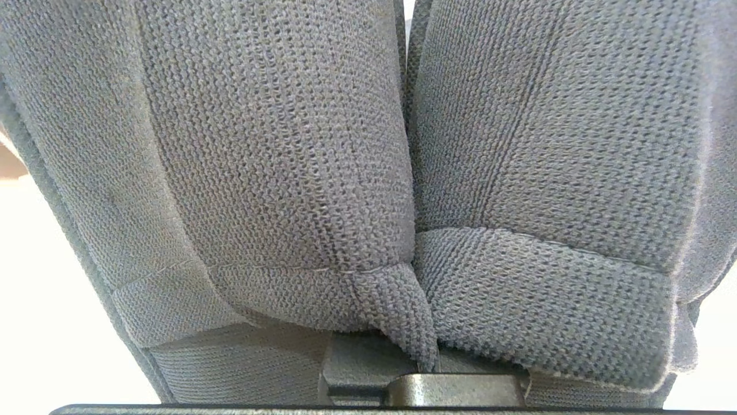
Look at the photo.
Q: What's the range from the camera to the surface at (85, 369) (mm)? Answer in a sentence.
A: From the lens, the surface at (85, 369) is about 643 mm away.
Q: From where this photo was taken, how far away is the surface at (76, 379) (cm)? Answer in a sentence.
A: The surface at (76, 379) lies at roughly 63 cm from the camera.
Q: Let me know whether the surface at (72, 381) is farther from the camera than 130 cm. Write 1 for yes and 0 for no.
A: 0
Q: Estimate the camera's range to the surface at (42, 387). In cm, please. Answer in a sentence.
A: The range from the camera to the surface at (42, 387) is 63 cm.
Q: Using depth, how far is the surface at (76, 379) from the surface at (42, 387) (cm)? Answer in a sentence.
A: The segment joining the surface at (76, 379) and the surface at (42, 387) has a length of 6 cm.
